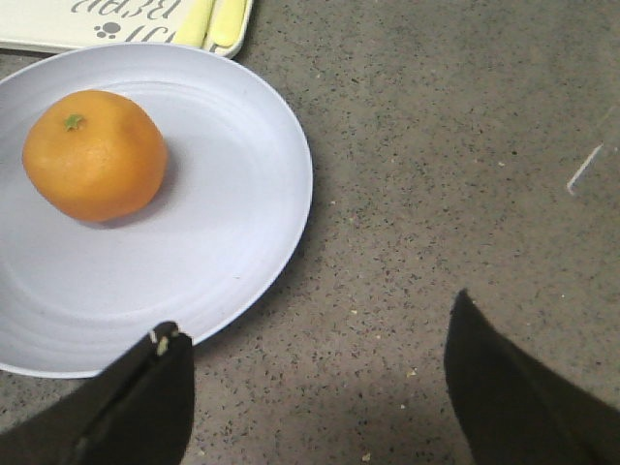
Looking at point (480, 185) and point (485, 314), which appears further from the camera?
point (480, 185)

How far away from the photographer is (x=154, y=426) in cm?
9.3

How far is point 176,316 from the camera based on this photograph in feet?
0.842

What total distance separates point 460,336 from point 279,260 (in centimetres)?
15.9

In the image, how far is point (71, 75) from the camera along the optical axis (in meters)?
0.328

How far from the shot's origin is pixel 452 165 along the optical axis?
322 millimetres

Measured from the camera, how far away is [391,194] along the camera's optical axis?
308 millimetres

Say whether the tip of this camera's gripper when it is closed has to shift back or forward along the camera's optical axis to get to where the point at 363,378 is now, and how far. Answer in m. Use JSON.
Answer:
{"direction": "forward", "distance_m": 0.131}

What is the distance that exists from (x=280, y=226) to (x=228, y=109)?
3.98 inches

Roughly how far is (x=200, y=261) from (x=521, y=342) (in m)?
0.185

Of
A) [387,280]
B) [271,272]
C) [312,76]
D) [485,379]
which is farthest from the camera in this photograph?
[312,76]

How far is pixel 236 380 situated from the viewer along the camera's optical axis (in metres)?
0.246

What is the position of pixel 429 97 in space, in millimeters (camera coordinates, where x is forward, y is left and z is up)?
(353, -90, 91)

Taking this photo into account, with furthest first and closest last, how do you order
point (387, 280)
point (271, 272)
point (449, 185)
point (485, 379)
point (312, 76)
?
point (312, 76) > point (449, 185) > point (387, 280) > point (271, 272) > point (485, 379)

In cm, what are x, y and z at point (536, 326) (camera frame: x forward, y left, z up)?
(26.6, -12.7, -5.8)

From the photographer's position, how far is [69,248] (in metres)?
0.282

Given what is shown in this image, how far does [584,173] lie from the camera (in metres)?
0.322

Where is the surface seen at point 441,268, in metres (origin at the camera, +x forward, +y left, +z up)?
(0.282, -0.079, -0.028)

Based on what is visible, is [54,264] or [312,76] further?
[312,76]

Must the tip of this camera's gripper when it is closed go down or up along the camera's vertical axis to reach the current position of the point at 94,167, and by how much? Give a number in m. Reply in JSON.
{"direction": "up", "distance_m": 0.060}

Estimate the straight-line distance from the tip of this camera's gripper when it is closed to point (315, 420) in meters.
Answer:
0.137

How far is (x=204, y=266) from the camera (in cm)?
27.6

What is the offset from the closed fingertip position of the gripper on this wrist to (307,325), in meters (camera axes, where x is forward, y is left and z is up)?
(0.145, 0.003, -0.025)

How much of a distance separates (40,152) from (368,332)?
201 millimetres

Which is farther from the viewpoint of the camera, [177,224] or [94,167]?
[177,224]

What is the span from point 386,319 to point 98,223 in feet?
0.593

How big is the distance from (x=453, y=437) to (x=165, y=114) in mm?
267
